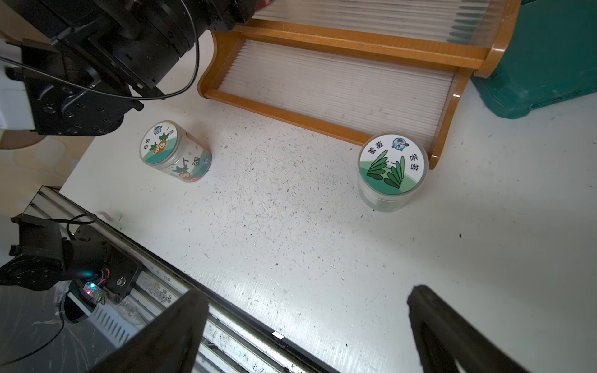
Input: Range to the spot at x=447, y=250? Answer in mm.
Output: Its depth is about 293 mm.
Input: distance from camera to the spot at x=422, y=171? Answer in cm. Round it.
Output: Depth: 25 cm.
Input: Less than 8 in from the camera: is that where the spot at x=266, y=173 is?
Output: No
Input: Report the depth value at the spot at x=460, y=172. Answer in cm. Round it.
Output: Roughly 32 cm.
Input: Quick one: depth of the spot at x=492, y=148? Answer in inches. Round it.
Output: Depth: 13 in.
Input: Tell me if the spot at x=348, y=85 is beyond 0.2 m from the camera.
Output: Yes
